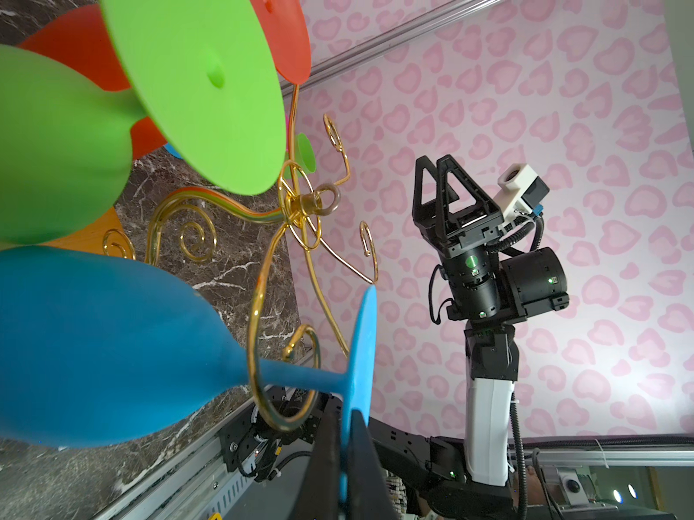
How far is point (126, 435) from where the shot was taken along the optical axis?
0.10m

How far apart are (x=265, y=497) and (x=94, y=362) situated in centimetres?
59.9

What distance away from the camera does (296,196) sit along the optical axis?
18.4cm

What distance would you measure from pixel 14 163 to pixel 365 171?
77.3cm

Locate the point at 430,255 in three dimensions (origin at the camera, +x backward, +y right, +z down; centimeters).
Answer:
(-78.9, 22.2, -1.3)

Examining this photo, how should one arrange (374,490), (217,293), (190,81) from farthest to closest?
(217,293)
(190,81)
(374,490)

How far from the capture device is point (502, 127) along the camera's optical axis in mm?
726

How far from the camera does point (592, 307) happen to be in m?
0.69

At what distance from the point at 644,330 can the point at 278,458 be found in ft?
2.75

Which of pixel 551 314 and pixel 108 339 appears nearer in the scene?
pixel 108 339

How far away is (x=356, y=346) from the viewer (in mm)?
97

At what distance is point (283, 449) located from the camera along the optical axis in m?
0.63

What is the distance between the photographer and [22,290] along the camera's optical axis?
4.19 inches

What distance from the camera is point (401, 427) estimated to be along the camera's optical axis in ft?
2.69

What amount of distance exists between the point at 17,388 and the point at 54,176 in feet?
0.25

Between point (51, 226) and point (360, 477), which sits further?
point (51, 226)

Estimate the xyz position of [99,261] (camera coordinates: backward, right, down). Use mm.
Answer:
(-127, -110, 0)
